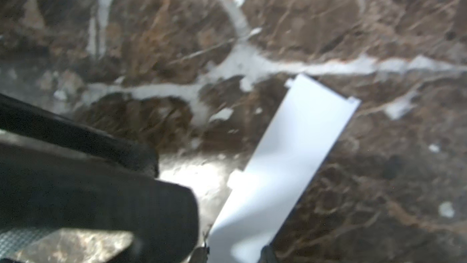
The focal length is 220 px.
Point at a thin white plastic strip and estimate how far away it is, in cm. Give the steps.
Position in the image: (313, 114)
Edge pixels: (244, 170), (295, 203)
Apparent span = sqrt((295 - 244)^2 + (203 - 170)^2) = 61 px
Actual span: about 2.5 cm
Depth = focal length * actual span / apparent span = 220 * 2.5 / 61 = 9.0 cm
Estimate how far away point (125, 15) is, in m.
0.097
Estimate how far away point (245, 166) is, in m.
0.095
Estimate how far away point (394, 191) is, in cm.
8.5
